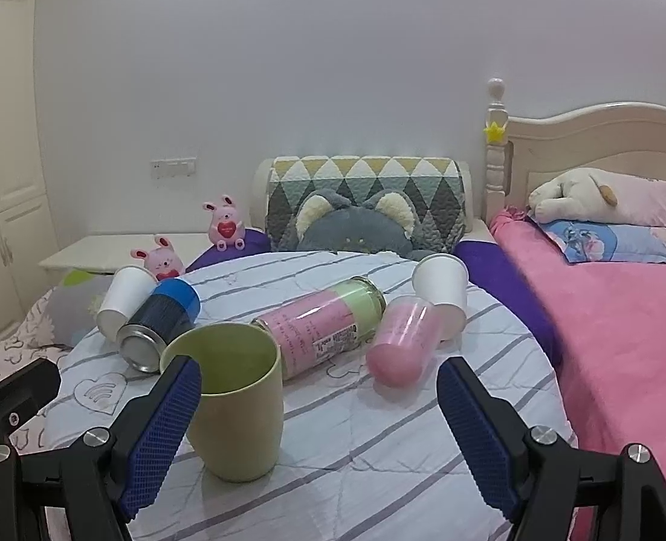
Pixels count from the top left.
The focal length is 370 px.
**How far away does the point at <357, 312> sit from the point where this was shot (metres)? Tell me briefly.**
Close to 0.371 m.

**Which is closer: the point at <446, 462>, the point at <6, 329>? Answer in a sentence.**
That's the point at <446, 462>.

**Need depth of the point at <303, 433> from the camera. Measure in metres. Answer in a sentence.**
It's roughly 0.284 m from the lens.

**From the camera, how far is the point at <121, 59> (metres)? Answer in a sentence.**
Its depth is about 1.257 m.

**distance from camera to the point at <401, 291> (metres)? Answer in a sentence.**
I'd say 0.507 m.

**How far does the point at <446, 462> sit from the point at <121, 240> (metres)? Answer in a sentence.**
I get 1.710 m.

**Please verify whether the lens is less than 4 m from the point at <121, 240>. Answer yes or no.**
Yes

**how far is the point at <401, 291> from the point at <357, 312> in real life
Measure in metres. Answer in a sentence.**
My estimate is 0.153 m.

